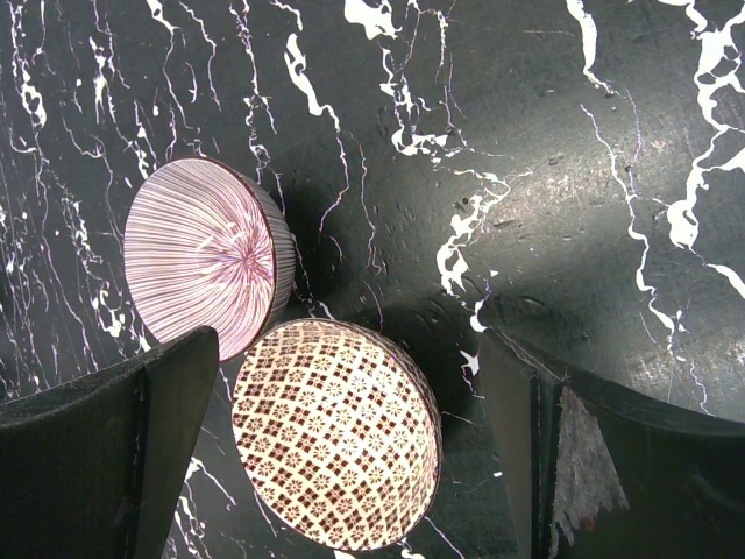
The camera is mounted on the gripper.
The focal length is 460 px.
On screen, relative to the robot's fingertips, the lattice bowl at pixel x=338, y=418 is lower.
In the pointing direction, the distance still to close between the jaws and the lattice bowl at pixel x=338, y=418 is 1.2 inches.
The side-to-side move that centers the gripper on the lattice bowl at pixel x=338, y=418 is 0.5 inches to the left.
